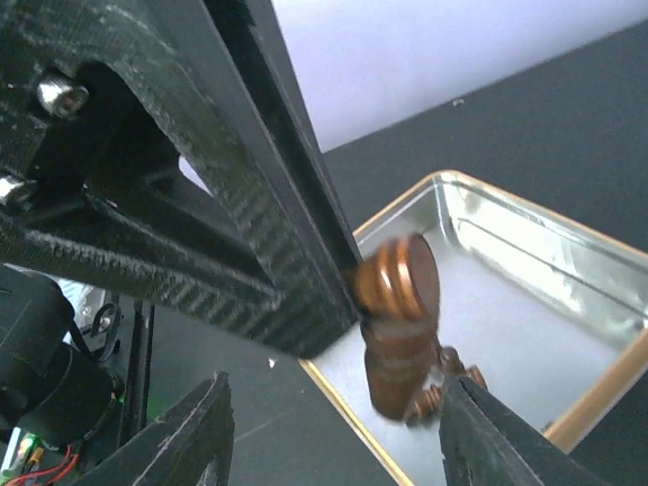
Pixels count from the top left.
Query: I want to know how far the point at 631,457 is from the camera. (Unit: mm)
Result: 227 mm
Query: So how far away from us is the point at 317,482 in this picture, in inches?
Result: 10.6 in
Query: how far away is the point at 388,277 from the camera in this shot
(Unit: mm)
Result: 79 mm
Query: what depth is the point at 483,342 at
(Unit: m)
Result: 0.295 m
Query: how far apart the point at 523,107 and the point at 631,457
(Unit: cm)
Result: 35.5 cm
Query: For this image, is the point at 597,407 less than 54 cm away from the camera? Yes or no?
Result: Yes
